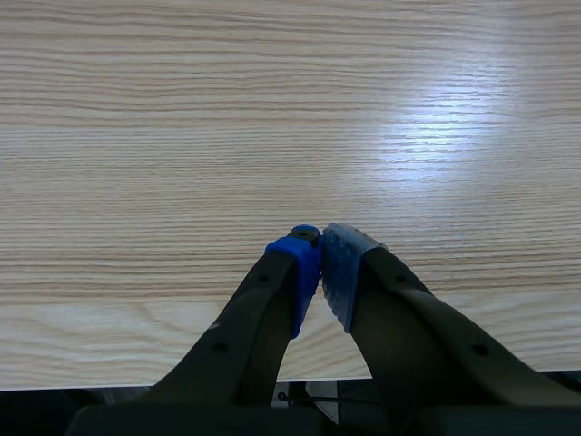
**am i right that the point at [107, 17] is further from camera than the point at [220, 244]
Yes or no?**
yes

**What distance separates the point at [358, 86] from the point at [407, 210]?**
0.070 m

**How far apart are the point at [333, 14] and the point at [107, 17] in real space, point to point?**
0.123 m

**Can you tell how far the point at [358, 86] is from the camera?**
0.186 m

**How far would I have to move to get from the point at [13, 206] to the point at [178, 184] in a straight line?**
0.078 m

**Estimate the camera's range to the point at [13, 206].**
0.167 m

